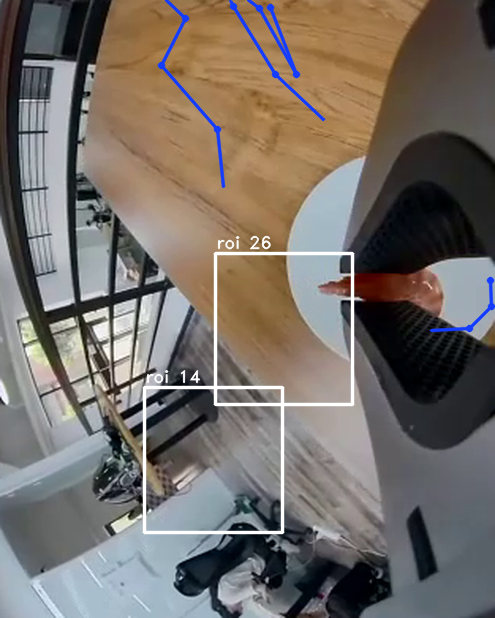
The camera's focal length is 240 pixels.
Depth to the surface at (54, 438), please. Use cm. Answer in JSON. {"answer_cm": 379.9}
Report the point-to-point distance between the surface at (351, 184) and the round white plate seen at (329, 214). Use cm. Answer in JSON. {"answer_cm": 2.7}
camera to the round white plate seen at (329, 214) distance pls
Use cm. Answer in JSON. {"answer_cm": 16.4}
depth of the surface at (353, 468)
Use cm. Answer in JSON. {"answer_cm": 24.0}
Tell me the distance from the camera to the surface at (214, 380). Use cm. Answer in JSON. {"answer_cm": 178.6}
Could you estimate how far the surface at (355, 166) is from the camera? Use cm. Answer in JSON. {"answer_cm": 13.6}
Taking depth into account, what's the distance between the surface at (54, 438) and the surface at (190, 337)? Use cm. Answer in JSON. {"answer_cm": 477.4}
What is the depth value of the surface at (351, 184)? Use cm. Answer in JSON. {"answer_cm": 14.4}
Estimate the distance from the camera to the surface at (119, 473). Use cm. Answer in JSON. {"answer_cm": 138.2}
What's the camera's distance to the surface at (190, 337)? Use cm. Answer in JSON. {"answer_cm": 180.6}
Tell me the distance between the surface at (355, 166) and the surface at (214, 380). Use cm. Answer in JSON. {"answer_cm": 179.7}
